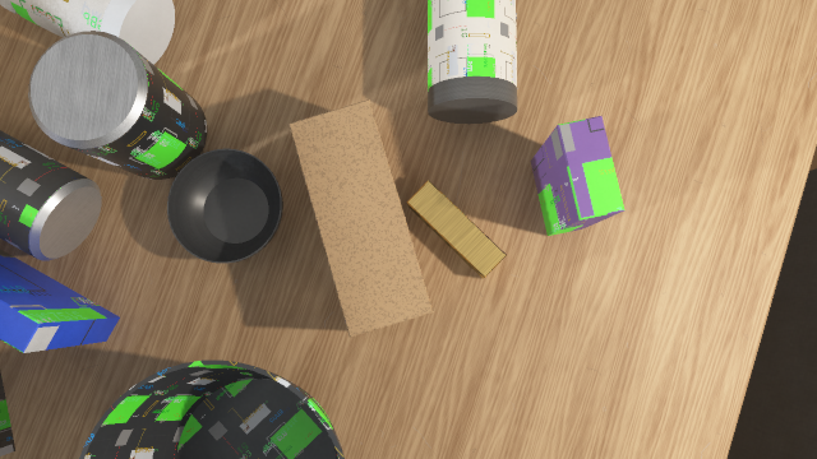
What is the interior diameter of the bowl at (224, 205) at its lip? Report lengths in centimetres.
8.0
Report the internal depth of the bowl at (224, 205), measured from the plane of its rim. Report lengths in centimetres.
2.7
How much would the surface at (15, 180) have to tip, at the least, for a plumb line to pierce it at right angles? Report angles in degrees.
21
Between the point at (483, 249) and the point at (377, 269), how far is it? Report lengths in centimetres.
8.6
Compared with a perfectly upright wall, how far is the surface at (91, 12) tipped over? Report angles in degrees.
71
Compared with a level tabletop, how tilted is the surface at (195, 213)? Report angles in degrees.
42
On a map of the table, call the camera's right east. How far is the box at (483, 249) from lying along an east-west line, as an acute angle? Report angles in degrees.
44
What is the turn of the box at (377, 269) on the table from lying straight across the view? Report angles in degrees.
73
